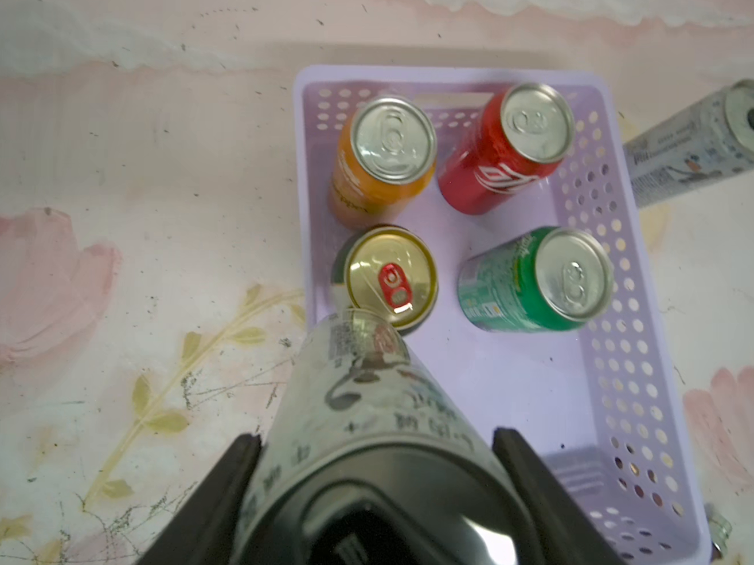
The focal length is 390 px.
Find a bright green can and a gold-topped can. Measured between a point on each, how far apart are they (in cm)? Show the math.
Bright green can: pixel (538, 284), depth ≈ 23.6 cm
Gold-topped can: pixel (385, 267), depth ≈ 22.0 cm
Gap in the image plane ≈ 9.5 cm
Depth gap = 23.6 − 22.0 = 1.6 cm
Total distance = √(gap in the image plane² + depth gap²) = √(9.5² + 1.6²) = 9.6 cm
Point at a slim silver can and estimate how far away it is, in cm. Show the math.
Position in the image: (725, 136)
Opposite edges: (693, 105), (721, 180)
Span in the image = √((721 − 693)² + (180 − 105)²) = 80 px
True span ≈ 5.3 cm
Depth = focal length × true span / span in the image = 390 × 5.3 / 80 = 25.8 cm
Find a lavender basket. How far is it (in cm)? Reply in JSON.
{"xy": [579, 387], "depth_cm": 34.6}
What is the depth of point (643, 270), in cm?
29.0
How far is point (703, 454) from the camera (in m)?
0.356
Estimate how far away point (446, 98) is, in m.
0.312
